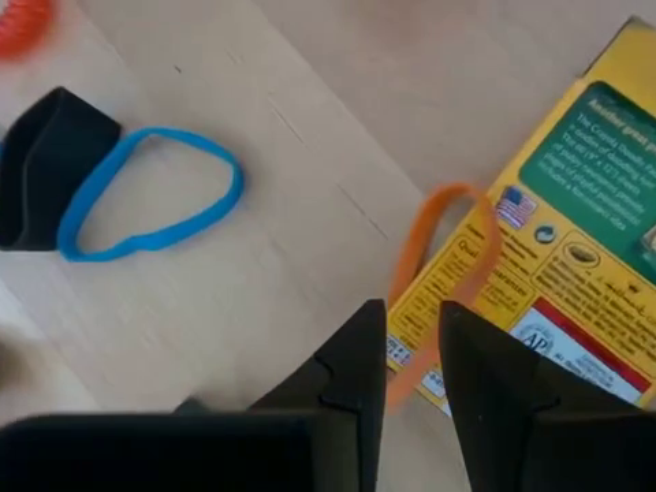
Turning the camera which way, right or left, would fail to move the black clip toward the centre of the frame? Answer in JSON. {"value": "right"}
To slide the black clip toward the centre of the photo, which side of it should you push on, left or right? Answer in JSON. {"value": "left"}
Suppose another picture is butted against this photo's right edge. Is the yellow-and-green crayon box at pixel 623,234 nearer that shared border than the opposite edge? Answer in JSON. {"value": "yes"}
